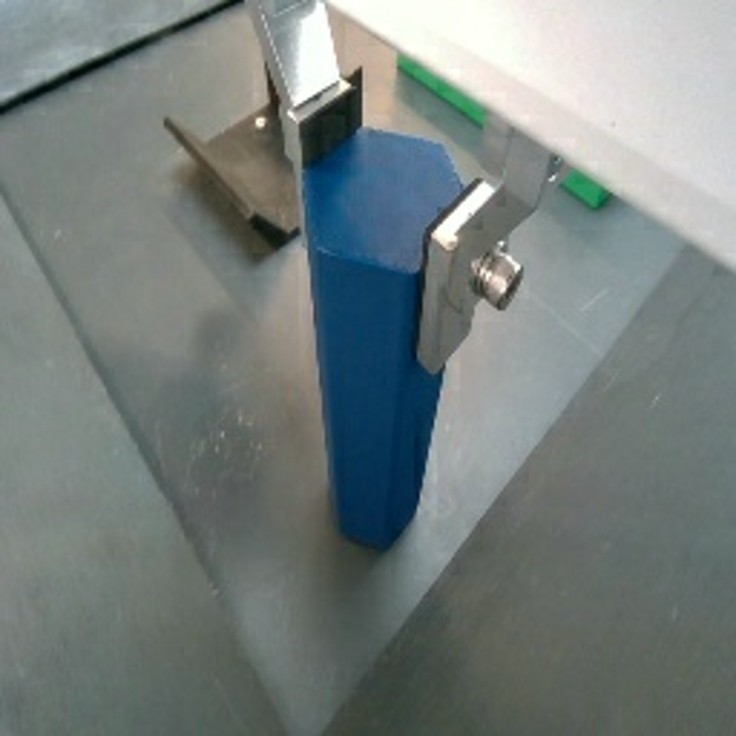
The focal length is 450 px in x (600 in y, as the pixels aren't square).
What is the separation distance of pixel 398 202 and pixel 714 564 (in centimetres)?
13.7

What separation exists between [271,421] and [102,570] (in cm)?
10.8

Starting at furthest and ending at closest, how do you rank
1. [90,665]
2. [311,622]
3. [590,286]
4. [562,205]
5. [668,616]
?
[562,205]
[590,286]
[311,622]
[90,665]
[668,616]

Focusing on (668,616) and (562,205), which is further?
(562,205)

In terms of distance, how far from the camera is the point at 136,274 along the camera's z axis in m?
0.33

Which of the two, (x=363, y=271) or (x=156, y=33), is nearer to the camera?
(x=363, y=271)

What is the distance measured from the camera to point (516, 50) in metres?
0.08

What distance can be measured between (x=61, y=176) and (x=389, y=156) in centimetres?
36.7

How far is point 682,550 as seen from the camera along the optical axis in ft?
0.52

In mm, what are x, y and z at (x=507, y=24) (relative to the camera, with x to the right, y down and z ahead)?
(26, -45, 77)

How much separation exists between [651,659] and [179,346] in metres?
0.28

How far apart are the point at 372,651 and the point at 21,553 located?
0.506 ft

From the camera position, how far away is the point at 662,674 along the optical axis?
13.3cm

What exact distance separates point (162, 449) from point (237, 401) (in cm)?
4.8

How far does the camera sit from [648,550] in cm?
16.5

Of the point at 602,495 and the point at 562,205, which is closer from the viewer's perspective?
the point at 602,495

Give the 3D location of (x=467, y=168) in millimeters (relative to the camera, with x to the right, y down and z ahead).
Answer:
(92, -128, 383)

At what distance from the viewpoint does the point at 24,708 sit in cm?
14.6

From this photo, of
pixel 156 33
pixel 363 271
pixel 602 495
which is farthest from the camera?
pixel 156 33

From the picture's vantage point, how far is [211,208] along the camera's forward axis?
360 millimetres

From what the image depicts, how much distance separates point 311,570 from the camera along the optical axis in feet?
0.77

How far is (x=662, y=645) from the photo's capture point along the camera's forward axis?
13.8cm

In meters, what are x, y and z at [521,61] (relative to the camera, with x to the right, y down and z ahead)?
(0.028, -0.039, 0.076)
